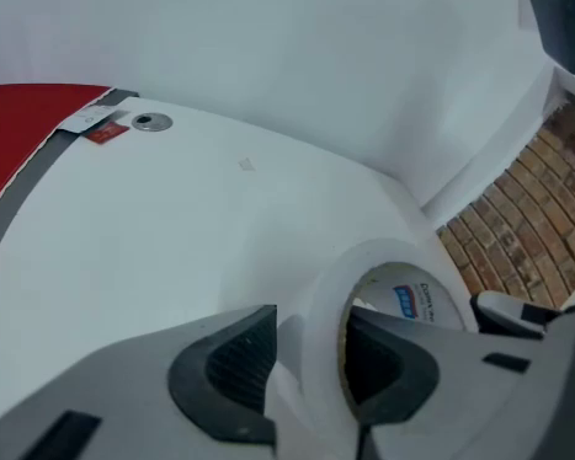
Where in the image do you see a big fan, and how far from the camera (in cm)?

not in view

Find a small round fitting and give the pixel.

(153, 123)

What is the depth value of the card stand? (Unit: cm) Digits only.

not found

